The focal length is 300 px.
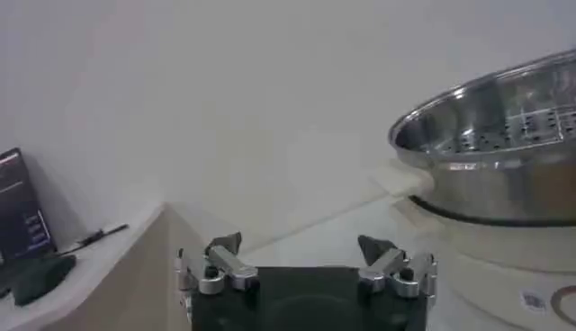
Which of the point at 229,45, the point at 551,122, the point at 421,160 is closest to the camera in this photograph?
the point at 421,160

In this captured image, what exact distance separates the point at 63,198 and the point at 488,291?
2.781 feet

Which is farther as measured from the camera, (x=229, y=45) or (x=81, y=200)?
(x=81, y=200)

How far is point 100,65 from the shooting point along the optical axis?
62.8 centimetres

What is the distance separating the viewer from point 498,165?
0.238 m

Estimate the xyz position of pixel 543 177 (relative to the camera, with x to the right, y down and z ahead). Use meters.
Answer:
(0.196, 0.009, 0.225)

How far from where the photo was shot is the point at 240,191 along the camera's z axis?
0.712 meters

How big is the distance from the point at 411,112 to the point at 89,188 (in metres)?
0.716

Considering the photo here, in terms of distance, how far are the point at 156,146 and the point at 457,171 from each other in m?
0.612

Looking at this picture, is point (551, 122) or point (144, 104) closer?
point (551, 122)

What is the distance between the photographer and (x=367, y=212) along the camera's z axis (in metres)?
0.677

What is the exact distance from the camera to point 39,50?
61.9 cm

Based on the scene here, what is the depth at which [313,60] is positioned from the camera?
0.629 m

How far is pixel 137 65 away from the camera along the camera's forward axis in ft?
2.065

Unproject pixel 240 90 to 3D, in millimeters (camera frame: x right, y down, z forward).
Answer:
(-99, -164, 646)

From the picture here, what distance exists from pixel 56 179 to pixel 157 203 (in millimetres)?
238

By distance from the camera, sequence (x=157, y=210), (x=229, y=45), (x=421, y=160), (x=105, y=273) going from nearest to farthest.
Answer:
(x=421, y=160)
(x=105, y=273)
(x=229, y=45)
(x=157, y=210)

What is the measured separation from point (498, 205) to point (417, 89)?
0.448 meters

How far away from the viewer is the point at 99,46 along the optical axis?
61.8cm

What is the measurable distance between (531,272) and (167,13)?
0.707 meters

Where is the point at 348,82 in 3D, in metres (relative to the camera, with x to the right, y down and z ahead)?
(0.136, -0.181, 0.641)

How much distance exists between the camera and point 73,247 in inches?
24.45

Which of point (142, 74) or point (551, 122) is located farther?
point (142, 74)
